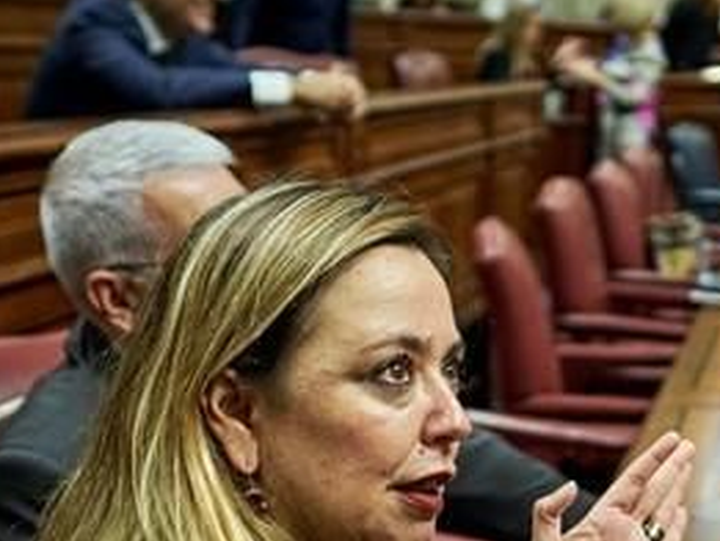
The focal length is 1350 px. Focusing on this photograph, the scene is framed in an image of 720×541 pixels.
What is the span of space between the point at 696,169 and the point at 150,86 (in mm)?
4120

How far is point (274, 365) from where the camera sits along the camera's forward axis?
1.10 meters

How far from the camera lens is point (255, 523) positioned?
42.4 inches

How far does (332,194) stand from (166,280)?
0.15 metres

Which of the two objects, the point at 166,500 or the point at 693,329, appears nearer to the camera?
the point at 166,500

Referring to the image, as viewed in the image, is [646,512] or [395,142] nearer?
[646,512]

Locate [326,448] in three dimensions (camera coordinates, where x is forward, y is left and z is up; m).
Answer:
(1.10, 0.03, -0.15)

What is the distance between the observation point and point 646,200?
574cm

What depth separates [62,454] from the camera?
5.29 ft

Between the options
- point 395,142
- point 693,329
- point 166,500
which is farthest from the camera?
point 395,142

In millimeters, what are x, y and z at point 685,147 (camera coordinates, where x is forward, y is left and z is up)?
(6712, -1638, 621)

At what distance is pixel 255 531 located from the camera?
1.07 meters

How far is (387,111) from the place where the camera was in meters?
4.41

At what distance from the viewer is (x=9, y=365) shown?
1994mm

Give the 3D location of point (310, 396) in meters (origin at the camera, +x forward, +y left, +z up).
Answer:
(1.10, 0.04, -0.10)

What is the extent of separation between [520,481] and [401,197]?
2.82 ft

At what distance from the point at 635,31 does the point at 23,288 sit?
597 centimetres

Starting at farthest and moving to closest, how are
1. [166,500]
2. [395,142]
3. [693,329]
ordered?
1. [395,142]
2. [693,329]
3. [166,500]

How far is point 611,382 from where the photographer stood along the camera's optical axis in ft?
11.9

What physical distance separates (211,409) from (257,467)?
0.21 ft

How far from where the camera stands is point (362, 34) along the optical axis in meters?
8.68

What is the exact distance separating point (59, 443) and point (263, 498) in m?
0.57
